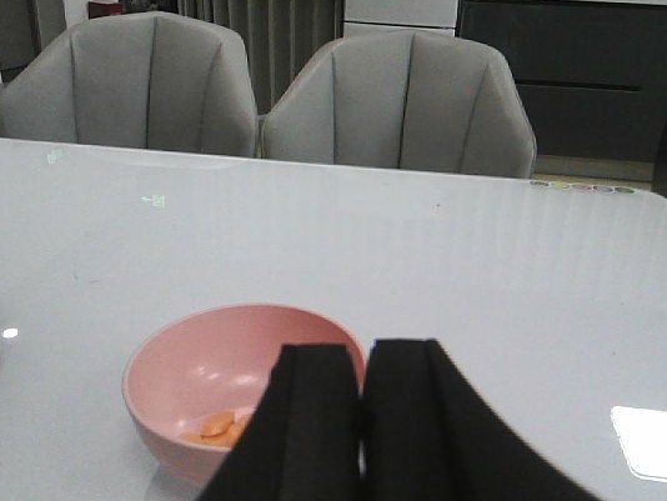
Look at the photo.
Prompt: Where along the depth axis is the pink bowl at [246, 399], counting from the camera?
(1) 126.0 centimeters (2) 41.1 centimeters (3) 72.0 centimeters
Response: (2)

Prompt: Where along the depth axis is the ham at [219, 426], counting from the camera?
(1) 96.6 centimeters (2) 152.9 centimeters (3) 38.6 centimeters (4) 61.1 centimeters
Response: (3)

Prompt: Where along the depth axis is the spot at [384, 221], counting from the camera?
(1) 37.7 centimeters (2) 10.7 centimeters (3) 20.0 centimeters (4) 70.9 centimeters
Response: (4)

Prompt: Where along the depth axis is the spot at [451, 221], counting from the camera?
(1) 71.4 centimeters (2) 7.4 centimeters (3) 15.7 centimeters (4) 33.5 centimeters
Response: (1)

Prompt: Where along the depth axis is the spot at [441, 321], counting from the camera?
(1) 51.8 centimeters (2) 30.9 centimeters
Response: (1)

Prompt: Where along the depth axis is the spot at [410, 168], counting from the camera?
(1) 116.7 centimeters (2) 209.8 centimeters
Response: (1)

